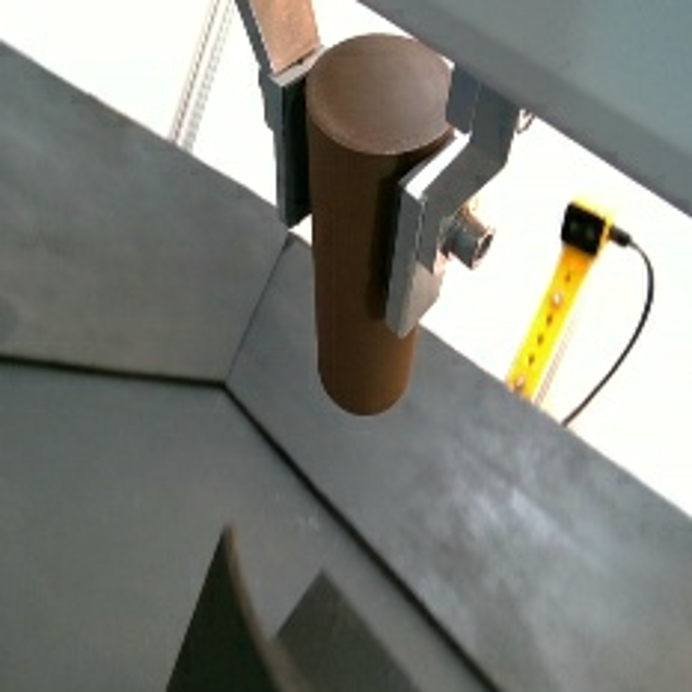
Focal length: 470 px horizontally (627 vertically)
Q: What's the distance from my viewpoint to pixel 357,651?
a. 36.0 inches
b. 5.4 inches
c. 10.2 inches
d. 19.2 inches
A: c
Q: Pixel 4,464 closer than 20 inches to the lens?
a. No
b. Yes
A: b
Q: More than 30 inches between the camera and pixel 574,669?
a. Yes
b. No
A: b
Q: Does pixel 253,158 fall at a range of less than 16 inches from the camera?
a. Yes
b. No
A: b
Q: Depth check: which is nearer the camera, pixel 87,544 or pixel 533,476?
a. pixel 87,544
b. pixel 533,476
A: a
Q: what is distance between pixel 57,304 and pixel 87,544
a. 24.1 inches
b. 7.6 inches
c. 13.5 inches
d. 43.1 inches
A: b
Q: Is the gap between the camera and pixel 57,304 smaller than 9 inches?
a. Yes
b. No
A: b
